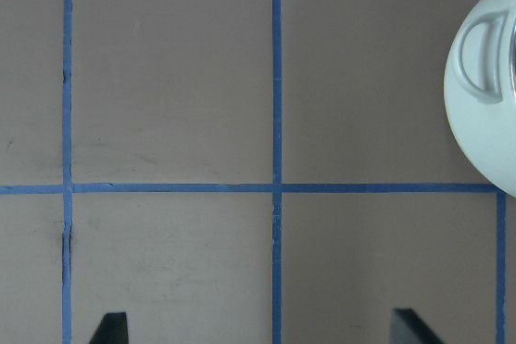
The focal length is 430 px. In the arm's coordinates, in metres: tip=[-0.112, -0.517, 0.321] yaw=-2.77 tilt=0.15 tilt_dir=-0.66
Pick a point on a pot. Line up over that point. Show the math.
Pot: pixel (479, 108)
Where the gripper would land: (255, 224)
Error right in the picture ≈ 0.198 m
Error up in the picture ≈ 0.111 m
Picture right, in the arm's axes = (cos(yaw), sin(yaw)) = (cos(-2.77), sin(-2.77)) = (-0.932, -0.363)
Picture up, in the arm's axes = (-sin(yaw), cos(yaw)) = (0.363, -0.932)
Move = error right × picture right + error up × picture up = 0.198 × (-0.932, -0.363) + 0.111 × (0.363, -0.932) = (-0.144, -0.175) m
Target = tip + move = (-0.112, -0.517) + (-0.144, -0.175) = (-0.256, -0.692) m
Distance to move = √((-0.144)² + (-0.175)²) = 0.227 m
Lined up to begin with (within 0.02 m)? 0.227 ≥ 0.02, so no
